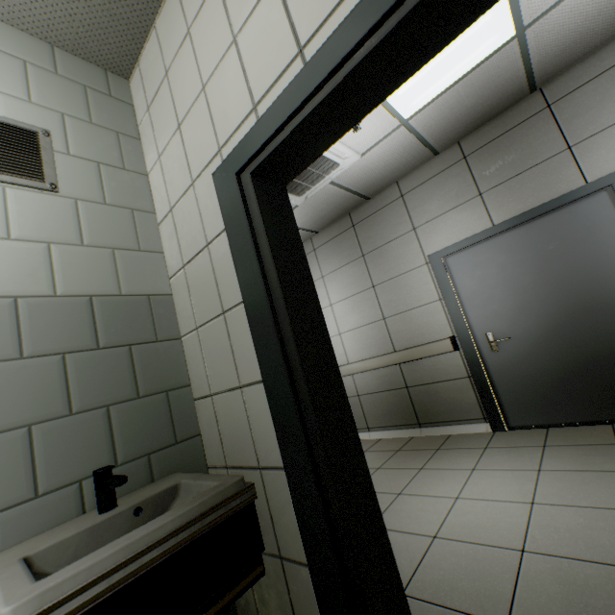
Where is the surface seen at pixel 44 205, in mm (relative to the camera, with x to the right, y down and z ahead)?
(-1189, -463, 1392)

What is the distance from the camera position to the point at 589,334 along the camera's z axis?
293 centimetres

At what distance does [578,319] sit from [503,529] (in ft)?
7.17

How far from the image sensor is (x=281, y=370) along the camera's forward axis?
1.12m

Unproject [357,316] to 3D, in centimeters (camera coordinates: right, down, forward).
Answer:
(76, 14, 464)

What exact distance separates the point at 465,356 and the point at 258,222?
3.34 metres

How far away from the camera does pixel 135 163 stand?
5.88 feet

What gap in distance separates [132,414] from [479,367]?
3.54m

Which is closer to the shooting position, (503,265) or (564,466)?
(564,466)

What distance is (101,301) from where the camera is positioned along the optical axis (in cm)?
143

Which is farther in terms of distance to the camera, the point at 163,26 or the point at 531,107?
the point at 531,107

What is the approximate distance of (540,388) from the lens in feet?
10.5

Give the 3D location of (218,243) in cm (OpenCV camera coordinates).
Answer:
(-40, -29, 138)

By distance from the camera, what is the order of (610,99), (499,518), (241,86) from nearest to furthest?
(241,86) < (499,518) < (610,99)

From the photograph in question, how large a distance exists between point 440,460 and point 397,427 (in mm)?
1174

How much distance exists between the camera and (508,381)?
3.38 metres

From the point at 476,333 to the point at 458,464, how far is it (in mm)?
1448

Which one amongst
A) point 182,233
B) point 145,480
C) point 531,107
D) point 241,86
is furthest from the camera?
point 531,107

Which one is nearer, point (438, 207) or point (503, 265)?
point (503, 265)

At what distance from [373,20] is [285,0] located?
0.44m

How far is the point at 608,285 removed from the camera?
9.30ft

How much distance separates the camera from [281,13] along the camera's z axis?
1067 mm

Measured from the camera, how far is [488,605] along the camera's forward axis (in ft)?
4.68
